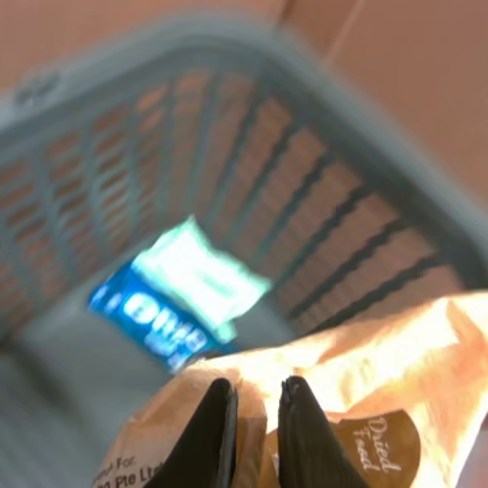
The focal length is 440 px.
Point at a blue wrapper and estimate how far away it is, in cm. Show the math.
Pixel: (160, 324)
Edge pixels: (106, 282), (196, 356)
Apparent size = √((196 − 106)² + (356 − 282)²) = 117 px
True size ≈ 11.7 cm
Depth = focal length × true size ÷ apparent size = 440 × 11.7 ÷ 117 = 44.0 cm
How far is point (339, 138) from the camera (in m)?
0.301
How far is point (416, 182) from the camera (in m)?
0.281
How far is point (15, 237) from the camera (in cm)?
32.5
